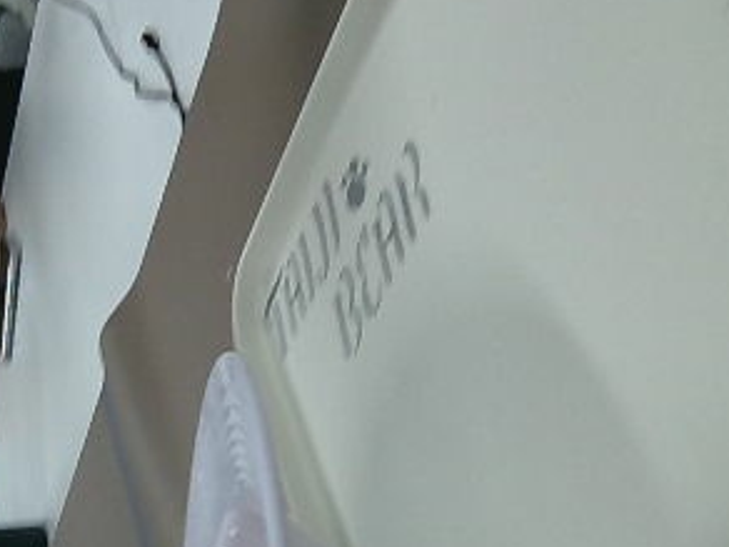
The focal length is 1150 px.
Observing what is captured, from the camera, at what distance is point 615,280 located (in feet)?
1.053

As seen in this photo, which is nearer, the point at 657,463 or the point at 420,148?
the point at 657,463

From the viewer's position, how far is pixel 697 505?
0.964 ft

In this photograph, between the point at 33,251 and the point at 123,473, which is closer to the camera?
the point at 123,473

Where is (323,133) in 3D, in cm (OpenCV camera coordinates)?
(-1.7, -5.6, 46.9)

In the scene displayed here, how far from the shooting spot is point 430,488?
0.395 meters

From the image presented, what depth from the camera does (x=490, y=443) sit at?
0.367 metres

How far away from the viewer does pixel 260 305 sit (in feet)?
1.707

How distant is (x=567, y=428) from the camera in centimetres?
33.6

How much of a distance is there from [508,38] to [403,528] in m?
0.170

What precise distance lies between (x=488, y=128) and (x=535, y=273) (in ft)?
0.171

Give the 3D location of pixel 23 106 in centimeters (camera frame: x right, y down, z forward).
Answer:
(-31.9, -15.8, 105.9)

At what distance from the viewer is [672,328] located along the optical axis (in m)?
0.303

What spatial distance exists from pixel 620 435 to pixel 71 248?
2.240ft

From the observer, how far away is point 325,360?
46.4cm

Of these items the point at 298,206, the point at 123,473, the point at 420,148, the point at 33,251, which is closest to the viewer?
the point at 420,148

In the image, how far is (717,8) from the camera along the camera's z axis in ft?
0.963

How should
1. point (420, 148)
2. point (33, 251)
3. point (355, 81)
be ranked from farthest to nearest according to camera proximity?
point (33, 251) → point (355, 81) → point (420, 148)

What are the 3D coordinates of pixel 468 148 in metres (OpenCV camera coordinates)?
(0.033, -0.040, 0.383)

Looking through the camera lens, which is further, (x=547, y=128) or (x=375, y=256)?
(x=375, y=256)

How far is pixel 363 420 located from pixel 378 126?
0.110 meters

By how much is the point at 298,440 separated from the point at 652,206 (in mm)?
217

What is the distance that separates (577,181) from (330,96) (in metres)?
0.152
